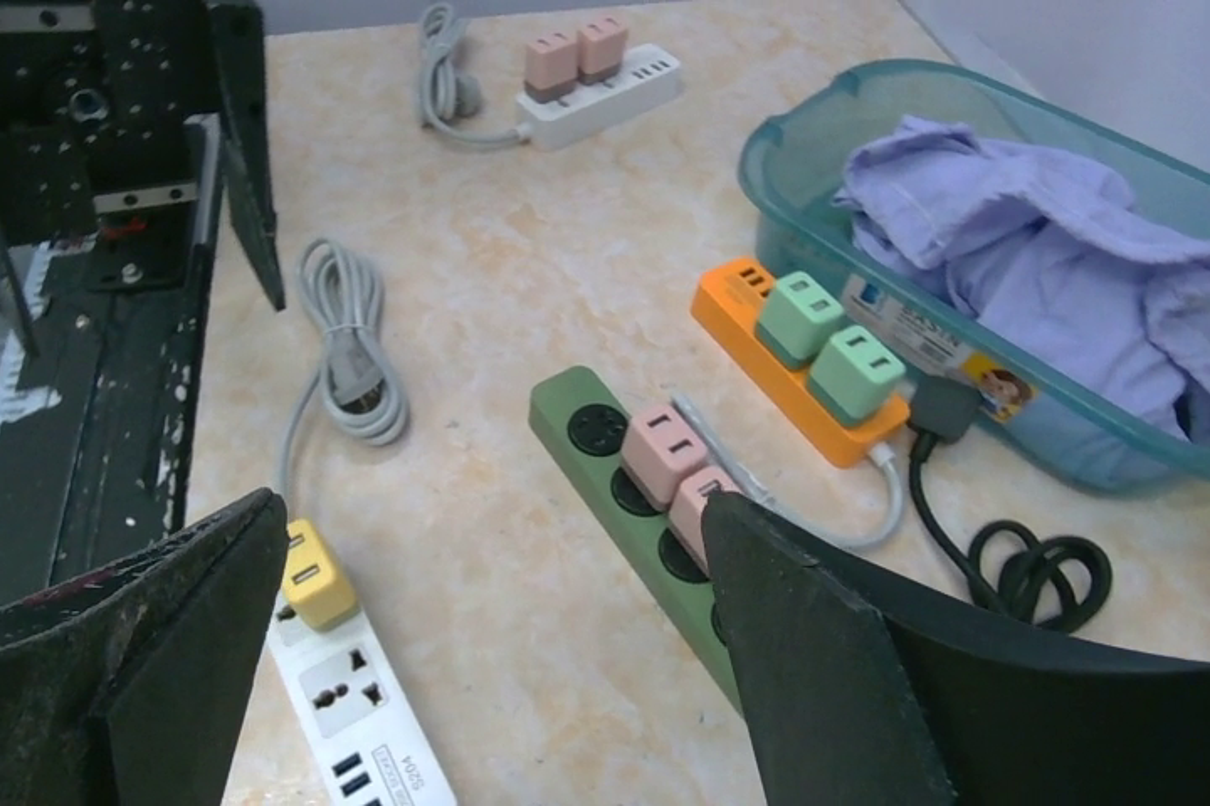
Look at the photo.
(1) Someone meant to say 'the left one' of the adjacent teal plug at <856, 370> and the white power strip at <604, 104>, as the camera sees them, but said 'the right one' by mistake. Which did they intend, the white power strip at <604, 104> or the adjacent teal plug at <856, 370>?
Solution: the white power strip
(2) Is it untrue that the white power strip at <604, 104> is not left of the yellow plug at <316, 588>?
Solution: no
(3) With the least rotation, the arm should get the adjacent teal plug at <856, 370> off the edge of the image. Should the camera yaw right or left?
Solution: left
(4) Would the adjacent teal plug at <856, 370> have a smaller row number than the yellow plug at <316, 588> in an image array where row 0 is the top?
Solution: yes
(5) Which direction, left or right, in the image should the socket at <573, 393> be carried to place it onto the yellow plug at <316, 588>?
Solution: left
